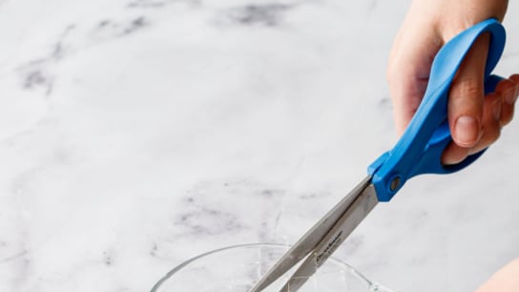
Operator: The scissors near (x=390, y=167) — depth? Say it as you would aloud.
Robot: eighty-two centimetres
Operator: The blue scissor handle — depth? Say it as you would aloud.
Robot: eighty-two centimetres
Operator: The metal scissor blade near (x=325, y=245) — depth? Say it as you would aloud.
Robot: eighty-two centimetres
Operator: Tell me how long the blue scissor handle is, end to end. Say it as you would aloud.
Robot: twelve centimetres
